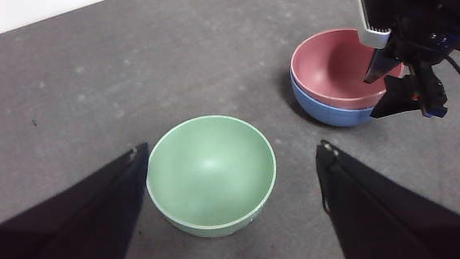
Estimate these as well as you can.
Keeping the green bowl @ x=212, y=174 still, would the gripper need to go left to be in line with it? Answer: yes
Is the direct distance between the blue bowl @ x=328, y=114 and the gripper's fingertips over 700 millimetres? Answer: no
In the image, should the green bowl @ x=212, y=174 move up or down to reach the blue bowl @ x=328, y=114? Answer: up
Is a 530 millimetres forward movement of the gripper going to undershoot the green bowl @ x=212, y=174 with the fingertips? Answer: no
